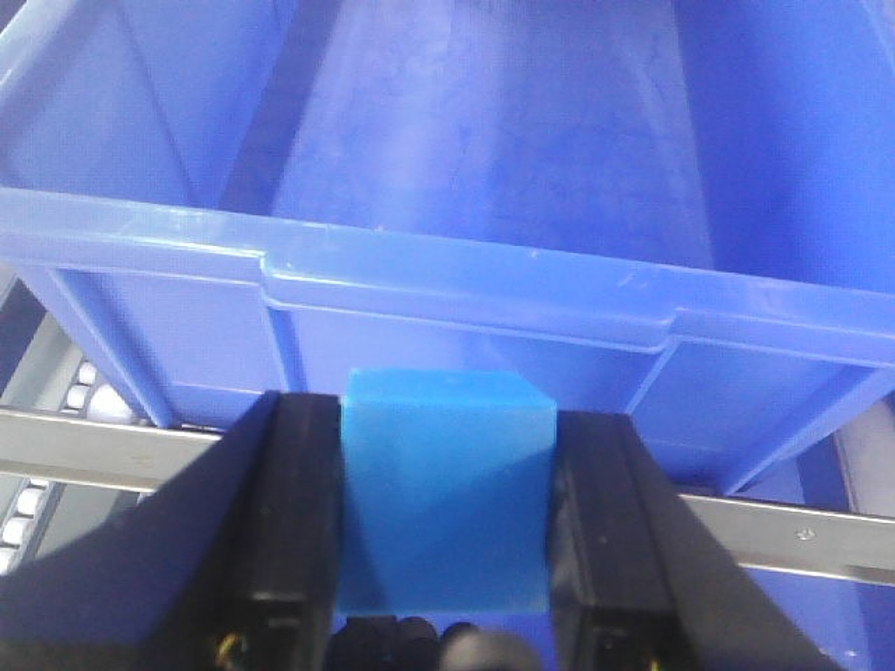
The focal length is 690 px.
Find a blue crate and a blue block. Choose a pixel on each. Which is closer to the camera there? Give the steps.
Blue crate: at (625, 203), depth ≈ 45.1 cm
Blue block: at (449, 450), depth ≈ 10.4 cm
Comparison: 10.4 < 45.1
Answer: blue block
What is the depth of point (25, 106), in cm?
24.8
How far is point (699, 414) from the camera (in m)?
0.27
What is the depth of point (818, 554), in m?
0.35
